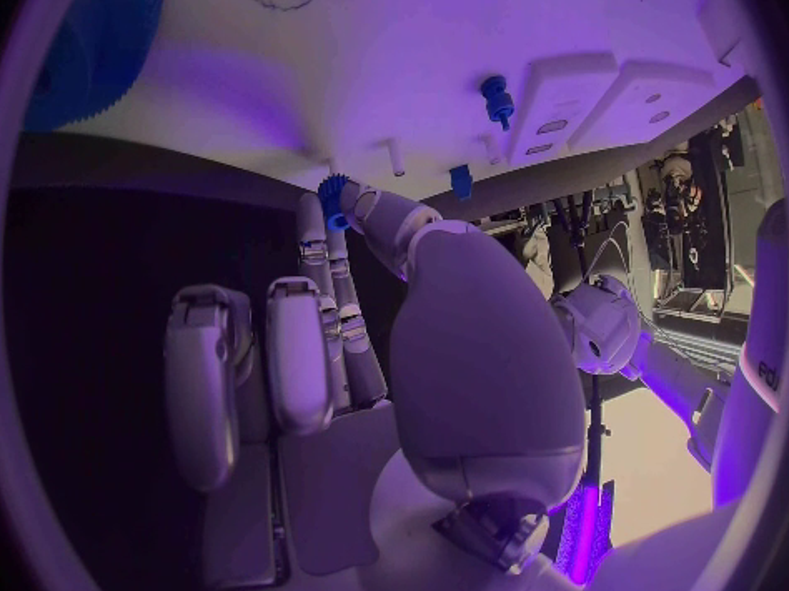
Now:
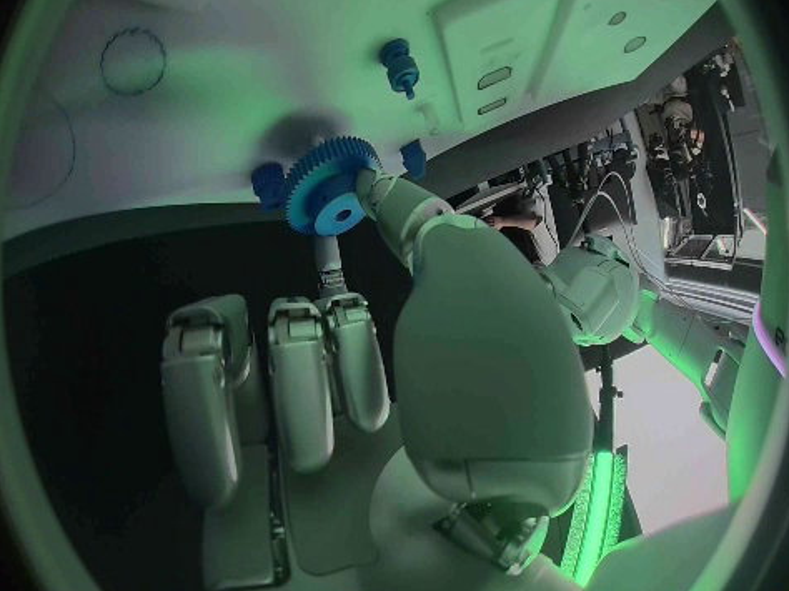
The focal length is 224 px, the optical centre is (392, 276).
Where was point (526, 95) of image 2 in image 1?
[565, 144]
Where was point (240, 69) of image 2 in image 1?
[376, 44]
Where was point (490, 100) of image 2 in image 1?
[540, 144]
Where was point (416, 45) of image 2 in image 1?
[511, 86]
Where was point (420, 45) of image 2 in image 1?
[513, 87]
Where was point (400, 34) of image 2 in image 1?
[502, 73]
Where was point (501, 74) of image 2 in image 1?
[558, 125]
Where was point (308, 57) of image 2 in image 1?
[433, 63]
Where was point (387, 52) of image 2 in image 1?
[489, 85]
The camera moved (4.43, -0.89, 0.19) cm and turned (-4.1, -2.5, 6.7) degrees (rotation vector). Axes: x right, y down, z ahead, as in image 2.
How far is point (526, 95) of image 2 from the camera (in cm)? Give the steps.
Match in image 1: (565, 144)
Lens distortion: too large to triangulate
Estimated depth ≈ 13.8 cm
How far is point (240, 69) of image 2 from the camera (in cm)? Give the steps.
Match in image 1: (376, 44)
Lens distortion: too large to triangulate
Estimated depth ≈ 5.7 cm
